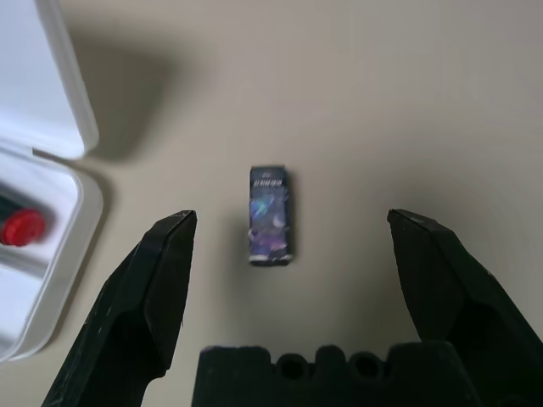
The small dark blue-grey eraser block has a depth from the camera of 14.5 centimeters.
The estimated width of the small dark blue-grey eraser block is 1.8 centimeters.
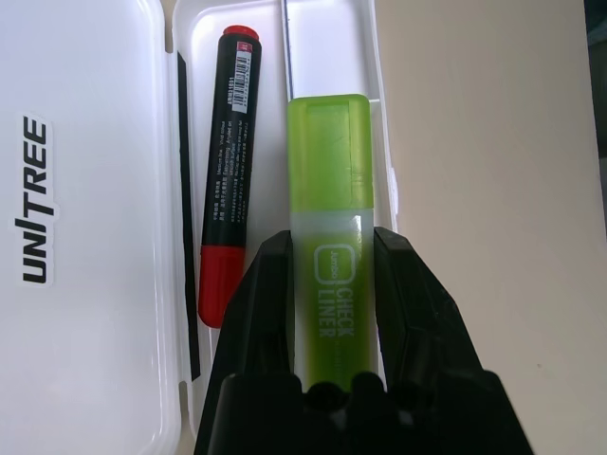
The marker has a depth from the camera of 14.9 centimeters.
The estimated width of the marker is 1.8 centimeters.
